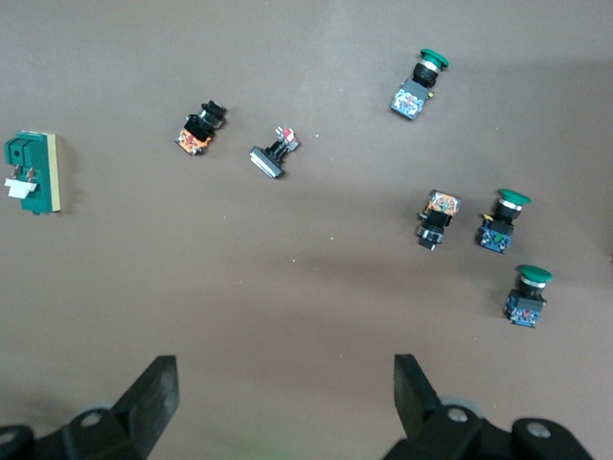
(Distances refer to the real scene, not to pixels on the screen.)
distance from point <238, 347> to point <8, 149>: 0.45 m
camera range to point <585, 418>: 0.54 m
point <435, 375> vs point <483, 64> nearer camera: point <483, 64>
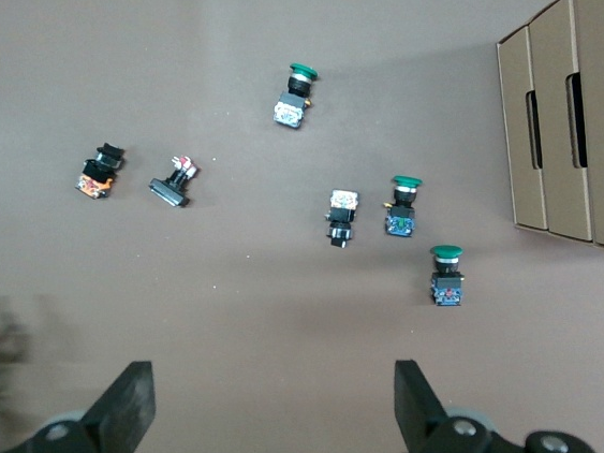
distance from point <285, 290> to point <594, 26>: 0.45 m
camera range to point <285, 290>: 0.60 m
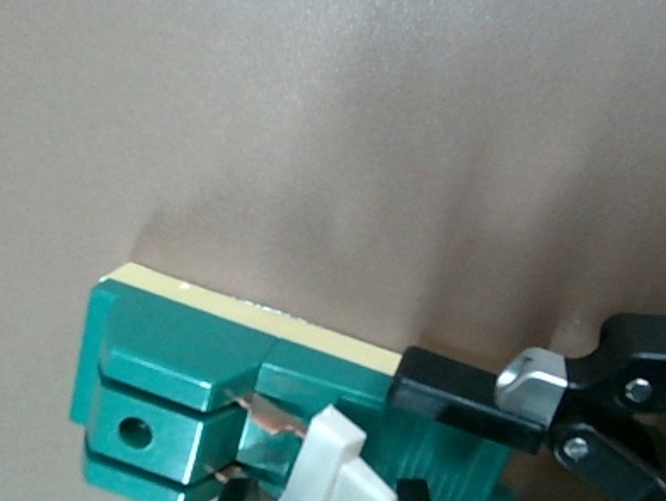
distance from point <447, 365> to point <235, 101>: 0.09 m
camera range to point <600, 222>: 0.17 m
